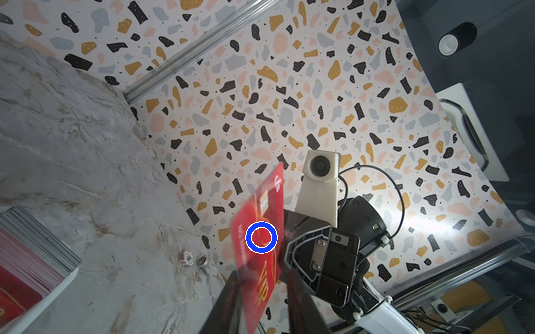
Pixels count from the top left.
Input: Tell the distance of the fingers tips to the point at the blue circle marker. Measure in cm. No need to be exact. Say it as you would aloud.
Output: Two centimetres.
